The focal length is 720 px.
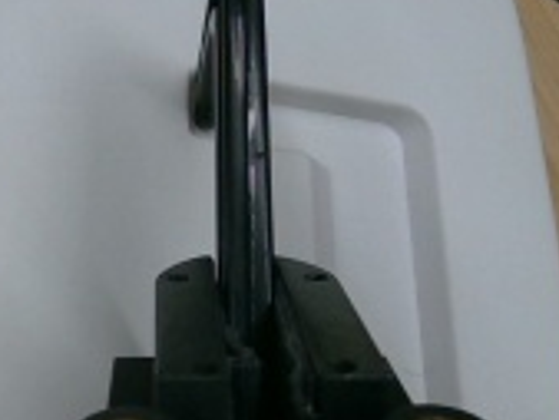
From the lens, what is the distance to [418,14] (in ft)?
0.638

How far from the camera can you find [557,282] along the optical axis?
18.7cm

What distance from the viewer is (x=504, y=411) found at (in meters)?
0.169

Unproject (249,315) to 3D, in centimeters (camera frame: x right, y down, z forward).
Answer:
(-0.4, 1.5, 9.9)

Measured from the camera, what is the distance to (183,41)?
0.166 meters

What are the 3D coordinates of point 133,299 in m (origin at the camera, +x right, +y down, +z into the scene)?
(-0.030, 0.018, 0.143)

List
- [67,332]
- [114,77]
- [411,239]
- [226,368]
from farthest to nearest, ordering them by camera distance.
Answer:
[411,239], [114,77], [67,332], [226,368]

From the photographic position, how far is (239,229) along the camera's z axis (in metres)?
0.101

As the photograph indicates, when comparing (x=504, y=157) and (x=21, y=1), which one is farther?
(x=504, y=157)

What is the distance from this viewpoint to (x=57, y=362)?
0.435ft

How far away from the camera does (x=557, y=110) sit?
0.241 m

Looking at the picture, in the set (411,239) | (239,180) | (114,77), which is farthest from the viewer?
(411,239)

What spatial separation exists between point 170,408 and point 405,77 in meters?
0.131

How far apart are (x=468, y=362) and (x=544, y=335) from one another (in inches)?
0.93

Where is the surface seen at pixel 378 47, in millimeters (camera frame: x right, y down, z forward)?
(24, -40, 186)

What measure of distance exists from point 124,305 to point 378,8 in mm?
102

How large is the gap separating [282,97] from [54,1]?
56 millimetres

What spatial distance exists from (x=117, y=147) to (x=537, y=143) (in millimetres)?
111

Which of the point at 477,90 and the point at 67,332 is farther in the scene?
the point at 477,90

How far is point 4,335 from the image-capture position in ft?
0.427

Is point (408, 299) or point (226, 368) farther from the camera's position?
point (408, 299)

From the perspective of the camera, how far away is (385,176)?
183 mm

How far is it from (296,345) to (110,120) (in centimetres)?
8.4
